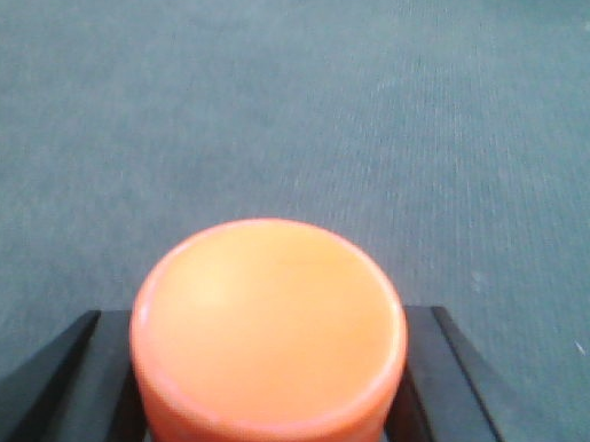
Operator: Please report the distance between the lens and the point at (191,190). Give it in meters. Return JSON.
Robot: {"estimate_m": 0.220}
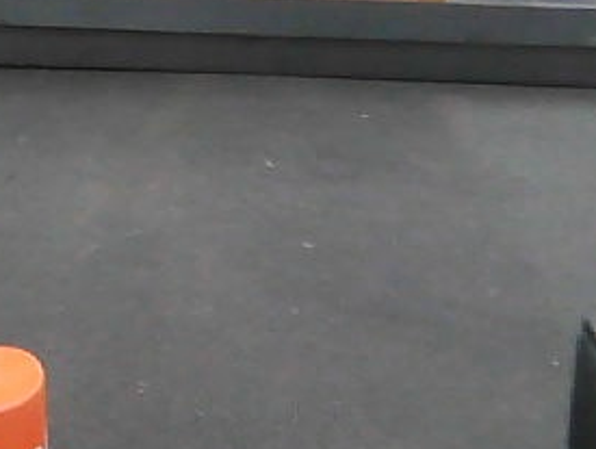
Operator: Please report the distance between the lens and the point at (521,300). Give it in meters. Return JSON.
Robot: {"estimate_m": 0.706}
